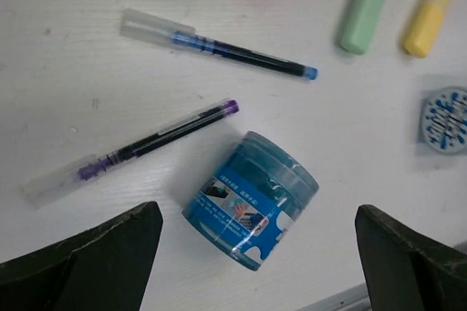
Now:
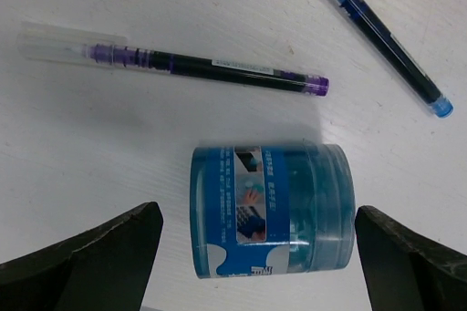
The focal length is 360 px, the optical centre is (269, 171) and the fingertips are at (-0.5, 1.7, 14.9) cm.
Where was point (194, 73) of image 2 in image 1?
[152, 148]
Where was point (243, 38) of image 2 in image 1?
[168, 108]
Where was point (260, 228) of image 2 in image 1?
[260, 218]
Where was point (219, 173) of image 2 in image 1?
[211, 215]
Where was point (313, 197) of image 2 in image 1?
[268, 175]
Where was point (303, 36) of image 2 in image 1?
[202, 84]
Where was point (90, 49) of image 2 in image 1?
[78, 175]
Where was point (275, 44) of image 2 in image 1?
[189, 99]
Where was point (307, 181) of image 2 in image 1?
[256, 168]
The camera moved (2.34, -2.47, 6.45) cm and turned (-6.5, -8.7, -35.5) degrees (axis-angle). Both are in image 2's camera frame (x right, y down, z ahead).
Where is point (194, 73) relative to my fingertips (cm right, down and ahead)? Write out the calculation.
Match in image 1: (152, 148)
Lens distortion: small
Without the rotation = (152, 148) rotated by (6.5, 8.7, 35.5) degrees = (251, 63)
Parallax in x = 251 - 194 = 57 px
Pixels from centre = 251 - 269 = -18 px
Depth = (focal length * move right - pixels from centre * move ahead) / parallax = (360 * 2.34 - (-18) * 6.45) / 57 = (842.4 - (-116.1)) / 57 = 958.5 / 57 = 16.8 cm
Right of the camera = (x - centre x) * depth / focal length = (194 - 269) * 16.8 / 360 = -3.5 cm
Down from the camera = (y - centre y) * depth / focal length = (73 - 171) * 16.8 / 360 = -4.6 cm
Offset = (right, down, depth) - fingertips = (-3.5, -4.6, 16.8) - (-0.5, 1.7, 14.9) = (-3.0, -6.3, 1.9) cm
If I closed now, would that point be between the fingertips? no
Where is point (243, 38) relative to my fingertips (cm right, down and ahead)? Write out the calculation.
Match in image 1: (168, 108)
Lens distortion: small
Without the rotation = (168, 108) rotated by (6.5, 8.7, 35.5) degrees = (287, 37)
Parallax in x = 287 - 243 = 44 px
Pixels from centre = 287 - 269 = 18 px
Depth = (focal length * move right - pixels from centre * move ahead) / parallax = (360 * 2.34 - 18 * 6.45) / 44 = (842.4 - 116.1) / 44 = 726.3 / 44 = 16.5 cm
Right of the camera = (x - centre x) * depth / focal length = (243 - 269) * 16.5 / 360 = -1.2 cm
Down from the camera = (y - centre y) * depth / focal length = (38 - 171) * 16.5 / 360 = -6.1 cm
Offset = (right, down, depth) - fingertips = (-1.2, -6.1, 16.5) - (-0.5, 1.7, 14.9) = (-0.7, -7.8, 1.6) cm
If I closed now, would that point be between the fingertips? no
